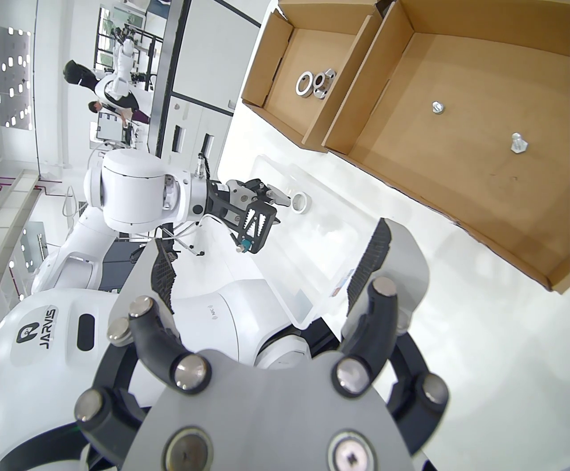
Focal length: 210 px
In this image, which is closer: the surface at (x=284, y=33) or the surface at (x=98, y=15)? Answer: The surface at (x=284, y=33)
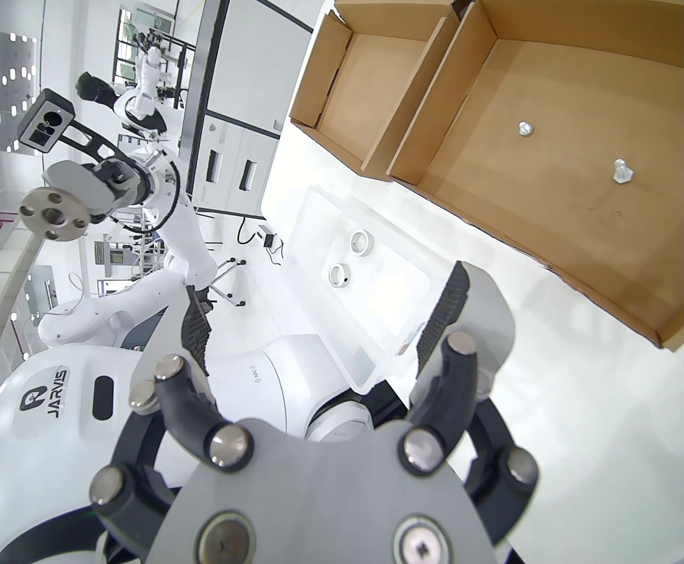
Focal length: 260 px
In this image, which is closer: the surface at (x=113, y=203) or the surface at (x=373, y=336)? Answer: The surface at (x=113, y=203)
